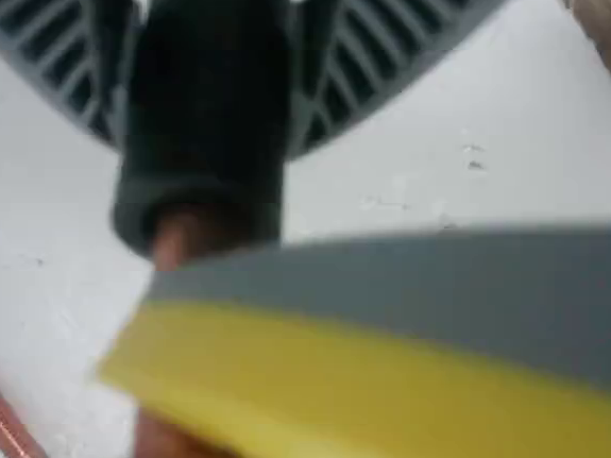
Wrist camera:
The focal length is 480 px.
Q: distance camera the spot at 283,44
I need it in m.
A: Approximately 0.066 m.
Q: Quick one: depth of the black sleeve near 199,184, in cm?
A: The camera is 5.5 cm from the black sleeve near 199,184.
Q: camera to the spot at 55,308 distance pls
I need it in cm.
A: Looks like 25.8 cm.
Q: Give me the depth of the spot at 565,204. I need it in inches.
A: That's 10.5 in.
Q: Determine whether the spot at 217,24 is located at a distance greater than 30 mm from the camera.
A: Yes.
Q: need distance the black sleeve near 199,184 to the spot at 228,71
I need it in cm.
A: Roughly 1.6 cm in a straight line.
